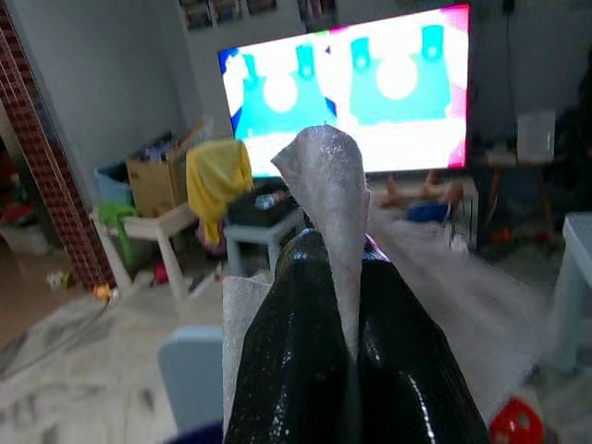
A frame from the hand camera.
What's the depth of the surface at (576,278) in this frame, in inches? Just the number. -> 35.9
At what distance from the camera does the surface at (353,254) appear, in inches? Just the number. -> 2.6
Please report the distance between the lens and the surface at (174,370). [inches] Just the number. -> 18.1
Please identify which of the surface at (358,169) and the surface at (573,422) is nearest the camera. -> surface at (358,169)
